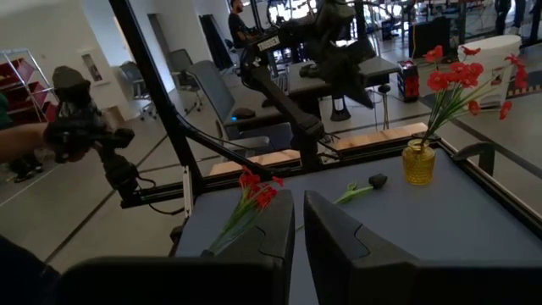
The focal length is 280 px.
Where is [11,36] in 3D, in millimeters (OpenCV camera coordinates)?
(-3857, -1724, 4016)

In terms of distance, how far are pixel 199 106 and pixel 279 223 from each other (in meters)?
5.201

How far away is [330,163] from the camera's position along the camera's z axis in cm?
82.5

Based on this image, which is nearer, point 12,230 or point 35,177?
point 12,230

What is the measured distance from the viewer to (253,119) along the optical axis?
1.202m

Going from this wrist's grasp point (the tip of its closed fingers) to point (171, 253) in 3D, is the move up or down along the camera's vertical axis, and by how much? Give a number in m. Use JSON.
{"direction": "down", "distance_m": 0.221}

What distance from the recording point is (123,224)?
91.39 inches

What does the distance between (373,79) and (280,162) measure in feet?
1.819

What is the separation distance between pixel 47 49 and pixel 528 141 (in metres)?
6.132

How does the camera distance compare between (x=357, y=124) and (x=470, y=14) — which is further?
(x=470, y=14)

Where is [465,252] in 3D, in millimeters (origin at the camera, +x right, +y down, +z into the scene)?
(344, 176, 488)

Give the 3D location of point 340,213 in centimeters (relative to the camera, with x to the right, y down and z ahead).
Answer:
(2.0, 1.8, 8.1)

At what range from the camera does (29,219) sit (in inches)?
109.68

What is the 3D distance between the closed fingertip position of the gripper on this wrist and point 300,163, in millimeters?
770

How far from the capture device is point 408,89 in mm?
3264

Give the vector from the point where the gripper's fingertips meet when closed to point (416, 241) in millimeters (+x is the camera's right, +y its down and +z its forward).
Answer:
(267, 152, 422)

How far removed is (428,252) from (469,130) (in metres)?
2.456

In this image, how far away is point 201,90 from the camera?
1519mm

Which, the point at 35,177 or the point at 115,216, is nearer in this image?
the point at 115,216

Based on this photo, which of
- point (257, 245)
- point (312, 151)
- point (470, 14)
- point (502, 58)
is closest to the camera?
point (257, 245)

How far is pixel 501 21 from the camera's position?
11.943 ft

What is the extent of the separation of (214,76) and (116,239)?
1516 mm

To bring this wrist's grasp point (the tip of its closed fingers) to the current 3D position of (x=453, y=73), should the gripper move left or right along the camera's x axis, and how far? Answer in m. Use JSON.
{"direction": "right", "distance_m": 0.337}

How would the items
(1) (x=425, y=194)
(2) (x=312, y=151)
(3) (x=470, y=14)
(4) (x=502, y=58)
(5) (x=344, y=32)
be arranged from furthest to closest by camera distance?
(3) (x=470, y=14), (4) (x=502, y=58), (2) (x=312, y=151), (1) (x=425, y=194), (5) (x=344, y=32)

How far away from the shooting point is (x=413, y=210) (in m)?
0.602

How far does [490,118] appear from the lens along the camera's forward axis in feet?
8.316

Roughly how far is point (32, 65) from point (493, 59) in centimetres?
590.5
